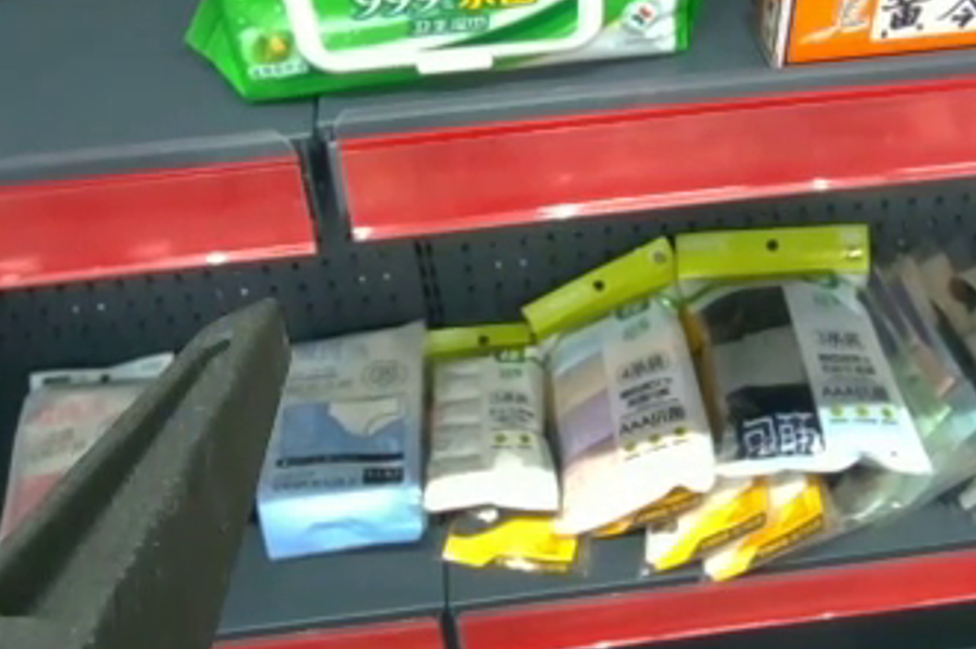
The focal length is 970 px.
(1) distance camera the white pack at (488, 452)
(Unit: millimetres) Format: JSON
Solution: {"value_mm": 713}
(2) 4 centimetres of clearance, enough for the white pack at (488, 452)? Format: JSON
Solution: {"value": false}
